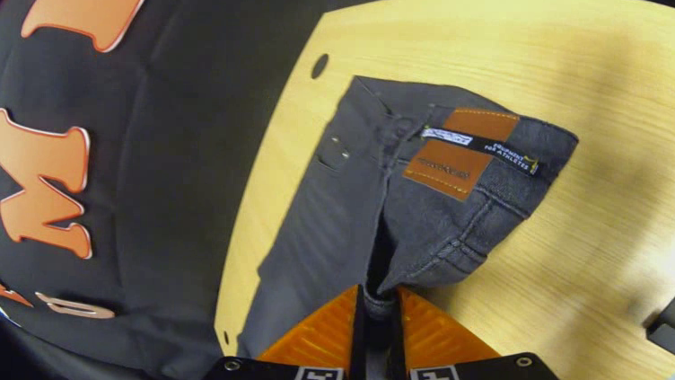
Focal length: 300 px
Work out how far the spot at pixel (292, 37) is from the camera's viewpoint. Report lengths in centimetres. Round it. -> Roughly 55 centimetres from the viewpoint.
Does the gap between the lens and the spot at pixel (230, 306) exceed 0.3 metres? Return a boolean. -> True
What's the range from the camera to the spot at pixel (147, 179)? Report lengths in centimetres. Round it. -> Close to 53 centimetres.
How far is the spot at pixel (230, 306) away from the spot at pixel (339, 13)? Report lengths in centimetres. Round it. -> Straight line: 86 centimetres.
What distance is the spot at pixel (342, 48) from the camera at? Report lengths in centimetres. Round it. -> I'd estimate 43 centimetres.
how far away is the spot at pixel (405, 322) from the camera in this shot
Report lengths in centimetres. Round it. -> 10 centimetres.
